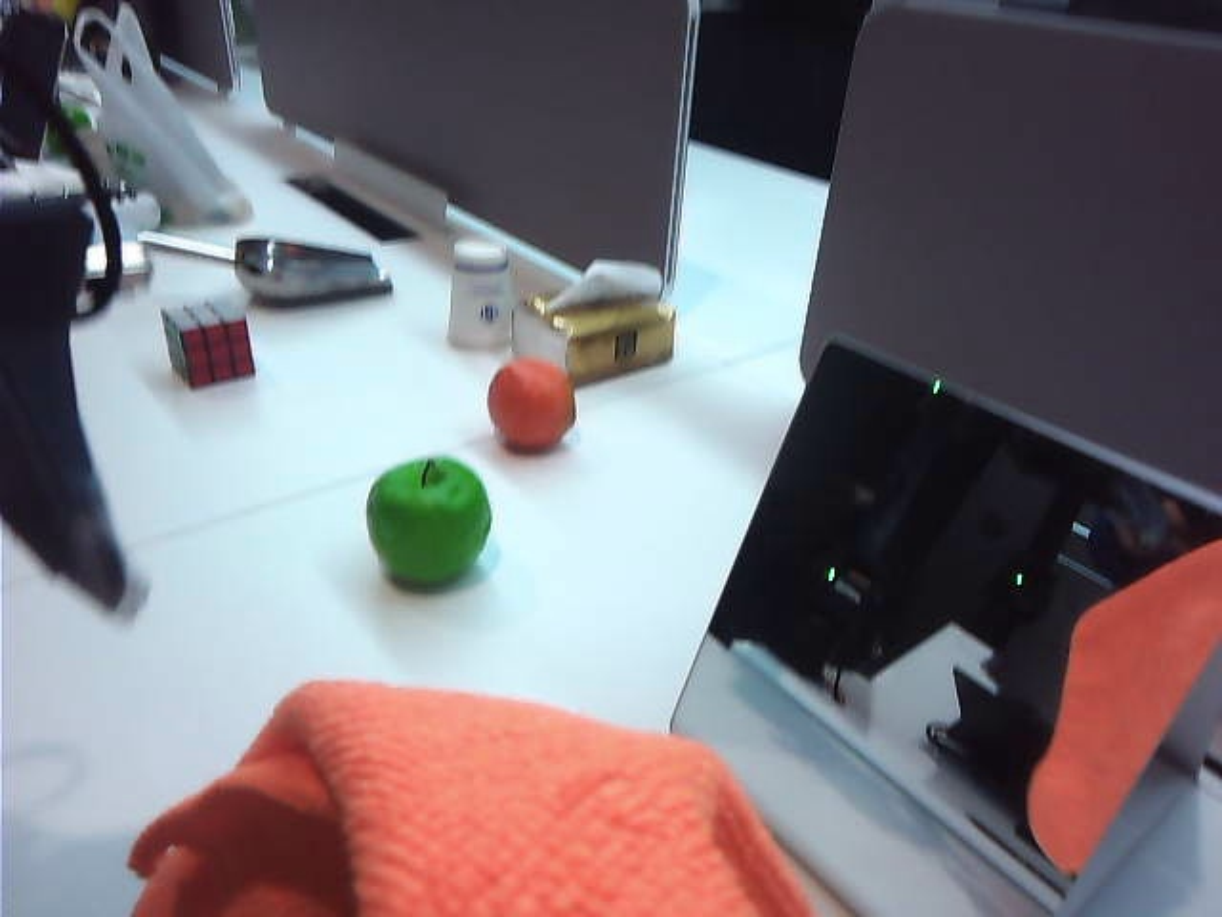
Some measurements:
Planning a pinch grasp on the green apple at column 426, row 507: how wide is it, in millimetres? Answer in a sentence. The span of the green apple at column 426, row 507 from edge to edge is 78 mm.
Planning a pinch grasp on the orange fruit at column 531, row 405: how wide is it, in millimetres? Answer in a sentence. The span of the orange fruit at column 531, row 405 from edge to edge is 71 mm.
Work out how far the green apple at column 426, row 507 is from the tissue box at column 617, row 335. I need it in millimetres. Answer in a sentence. The distance from the green apple at column 426, row 507 to the tissue box at column 617, row 335 is 355 mm.
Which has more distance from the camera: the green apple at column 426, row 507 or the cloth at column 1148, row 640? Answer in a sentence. Between the cloth at column 1148, row 640 and the green apple at column 426, row 507, the one lying at greater depth is the green apple.
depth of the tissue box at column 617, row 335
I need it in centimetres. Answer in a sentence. Measured from the camera, the tissue box at column 617, row 335 is 83.9 cm away.
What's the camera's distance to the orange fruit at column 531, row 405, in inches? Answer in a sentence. The orange fruit at column 531, row 405 has a depth from the camera of 27.4 in.
